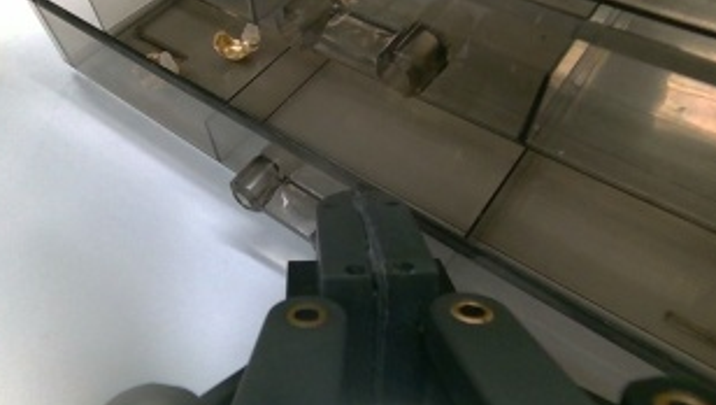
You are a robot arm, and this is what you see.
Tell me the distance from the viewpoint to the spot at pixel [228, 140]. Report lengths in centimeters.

13.2 centimeters

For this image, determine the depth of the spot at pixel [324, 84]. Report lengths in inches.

6.4 inches

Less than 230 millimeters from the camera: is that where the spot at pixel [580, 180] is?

Yes

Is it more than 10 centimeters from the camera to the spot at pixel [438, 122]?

Yes

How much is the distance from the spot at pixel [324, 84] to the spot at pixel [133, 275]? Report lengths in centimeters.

8.2 centimeters

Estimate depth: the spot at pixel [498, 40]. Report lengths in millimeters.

91 millimeters

